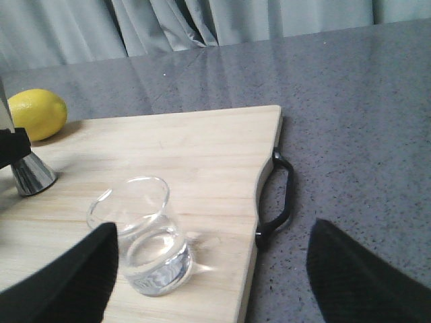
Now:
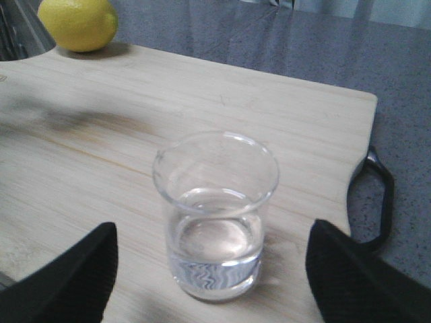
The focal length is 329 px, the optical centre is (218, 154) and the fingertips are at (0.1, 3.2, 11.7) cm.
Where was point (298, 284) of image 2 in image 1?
[220, 264]
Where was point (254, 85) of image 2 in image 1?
[185, 125]
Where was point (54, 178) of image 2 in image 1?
[38, 246]
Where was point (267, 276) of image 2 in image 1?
[199, 266]
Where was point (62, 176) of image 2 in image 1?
[43, 243]
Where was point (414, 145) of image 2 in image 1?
[315, 135]
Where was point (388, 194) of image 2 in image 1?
[288, 181]
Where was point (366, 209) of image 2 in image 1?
[278, 196]
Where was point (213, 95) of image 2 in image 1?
[154, 143]
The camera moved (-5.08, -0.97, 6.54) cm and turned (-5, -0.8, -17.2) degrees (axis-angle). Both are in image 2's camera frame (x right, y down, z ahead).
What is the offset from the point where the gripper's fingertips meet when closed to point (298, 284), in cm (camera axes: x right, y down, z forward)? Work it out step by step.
Match in image 1: (220, 264)
Lens distortion: small
Without the rotation = (220, 264) rotated by (5, 0.8, 17.2) degrees = (197, 230)
Shift in x = 197 - 298 = -101 px
Pixels from centre = 197 - 218 = -21 px
Depth = (focal length * move right - pixels from centre * move ahead) / shift = (329 * (-5.08) - (-21) * 6.54) / (-101) = (-1671.32 - (-137.34)) / (-101) = -1533.98 / (-101) = 15.2 cm
Right of the camera = (x - centre x) * depth / focal length = (298 - 218) * 15.2 / 329 = 3.7 cm
Down from the camera = (y - centre y) * depth / focal length = (284 - 154) * 15.2 / 329 = 6.0 cm
Offset = (right, down, depth) - fingertips = (3.7, 6.0, 15.2) - (0.1, 3.2, 11.7) = (3.6, 2.8, 3.5) cm
Between the fingers? no
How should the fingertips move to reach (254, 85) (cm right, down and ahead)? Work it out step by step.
Match in image 1: (185, 125)
Lens distortion: small
Without the rotation = (185, 125) rotated by (5, 0.8, 17.2) degrees = (204, 88)
Shift in x = 204 - 254 = -50 px
Pixels from centre = 204 - 218 = -14 px
Depth = (focal length * move right - pixels from centre * move ahead) / shift = (329 * (-5.08) - (-14) * 6.54) / (-50) = (-1671.32 - (-91.56)) / (-50) = -1579.76 / (-50) = 31.6 cm
Right of the camera = (x - centre x) * depth / focal length = (254 - 218) * 31.6 / 329 = 3.5 cm
Down from the camera = (y - centre y) * depth / focal length = (85 - 154) * 31.6 / 329 = -6.6 cm
Offset = (right, down, depth) - fingertips = (3.5, -6.6, 31.6) - (0.1, 3.2, 11.7) = (3.4, -9.8, 19.9) cm
Between the fingers? no
